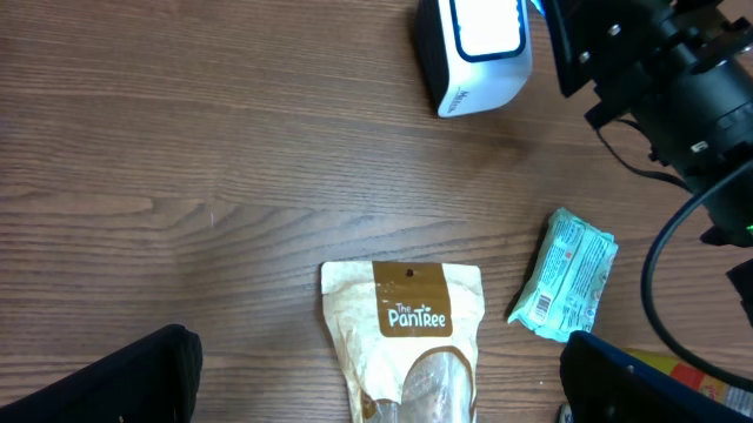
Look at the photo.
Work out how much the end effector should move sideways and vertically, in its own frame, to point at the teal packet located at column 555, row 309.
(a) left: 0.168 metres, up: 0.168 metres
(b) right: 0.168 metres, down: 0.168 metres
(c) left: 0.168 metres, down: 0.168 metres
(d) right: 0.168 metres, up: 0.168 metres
b
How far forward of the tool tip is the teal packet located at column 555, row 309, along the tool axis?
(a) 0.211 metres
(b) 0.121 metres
a
